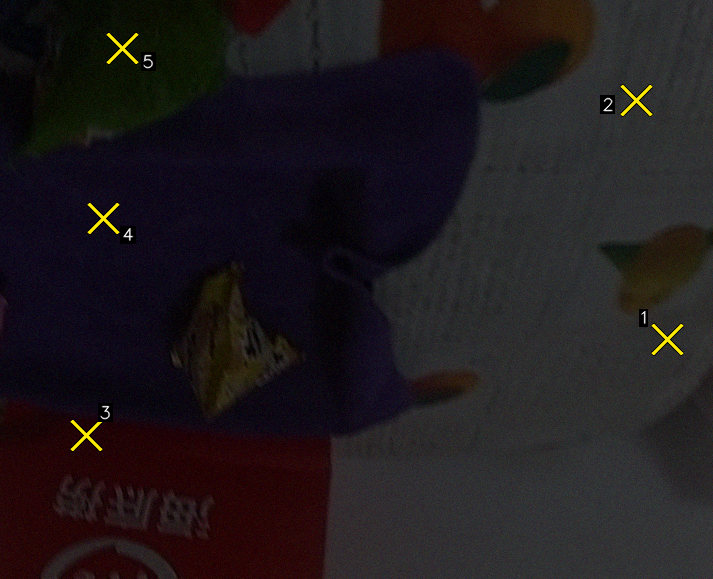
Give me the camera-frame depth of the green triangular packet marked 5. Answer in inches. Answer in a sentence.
The range from the camera to the green triangular packet marked 5 is 5.3 inches.
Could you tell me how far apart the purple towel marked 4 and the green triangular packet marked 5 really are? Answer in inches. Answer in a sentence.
The Euclidean distance from the purple towel marked 4 to the green triangular packet marked 5 measures 5.0 inches.
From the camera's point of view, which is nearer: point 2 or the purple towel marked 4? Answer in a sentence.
In the comparison between point 2 and the purple towel marked 4, the closer to the camera is point 2.
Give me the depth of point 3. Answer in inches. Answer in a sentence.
In camera coordinates, point 3 has a depth of 13.3 inches.
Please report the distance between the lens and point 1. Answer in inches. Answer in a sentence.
Seen from the camera, point 1 lies at a depth of 13.7 inches.
